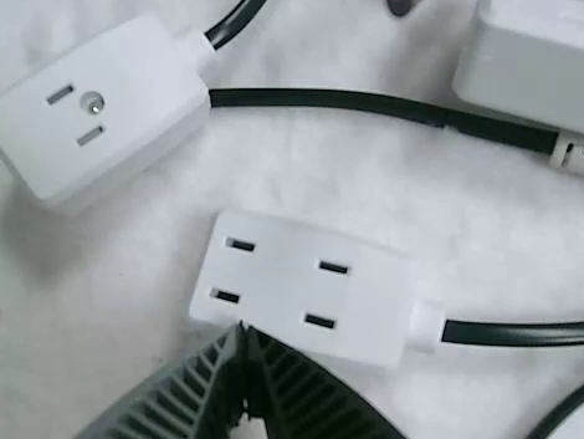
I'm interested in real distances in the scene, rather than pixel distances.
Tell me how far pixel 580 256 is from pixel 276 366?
0.229 ft

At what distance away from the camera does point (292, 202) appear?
0.133m

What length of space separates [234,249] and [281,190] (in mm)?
18

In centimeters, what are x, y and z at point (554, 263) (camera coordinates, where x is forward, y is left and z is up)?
(12.6, -5.7, -0.9)

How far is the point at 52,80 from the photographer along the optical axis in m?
0.116

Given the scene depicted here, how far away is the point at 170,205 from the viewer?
0.446 feet

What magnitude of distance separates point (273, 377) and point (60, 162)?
0.199ft

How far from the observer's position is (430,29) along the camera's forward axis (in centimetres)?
13.3

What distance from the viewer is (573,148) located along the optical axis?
12.7 centimetres

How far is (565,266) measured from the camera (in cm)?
12.5

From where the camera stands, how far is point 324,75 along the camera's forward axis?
0.440 ft

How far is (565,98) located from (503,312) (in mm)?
46

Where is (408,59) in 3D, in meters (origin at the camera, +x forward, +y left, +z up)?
(0.133, -0.027, 0.037)

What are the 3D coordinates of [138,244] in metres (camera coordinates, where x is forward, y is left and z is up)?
(0.136, 0.037, -0.006)

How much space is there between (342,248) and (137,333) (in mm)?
54

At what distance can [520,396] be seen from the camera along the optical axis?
0.407 ft

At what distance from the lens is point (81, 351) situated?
13.5 centimetres

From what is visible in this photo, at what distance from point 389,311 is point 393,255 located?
0.47 inches
